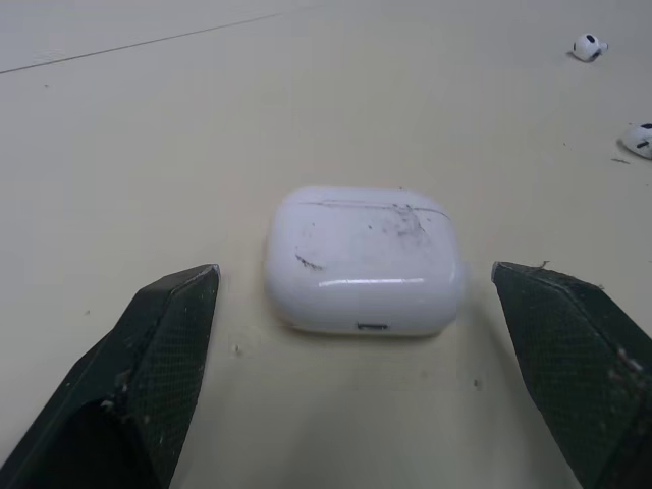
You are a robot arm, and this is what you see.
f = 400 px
From the viewpoint of this photo, pixel (254, 277) is 0.111 m away.
Between pixel (449, 249) and pixel (583, 315), the one that comes first in depth is pixel (583, 315).
The segment joining pixel (583, 315) and pixel (176, 411) has a length of 0.072 m.
In camera coordinates, pixel (280, 343) has a depth of 0.100 m.
Seen from the camera, pixel (176, 411) lies at a depth of 0.070 m.
The z-distance from the camera to pixel (183, 365) is 0.075 m.
The scene depth at pixel (408, 435) is 0.088 m.
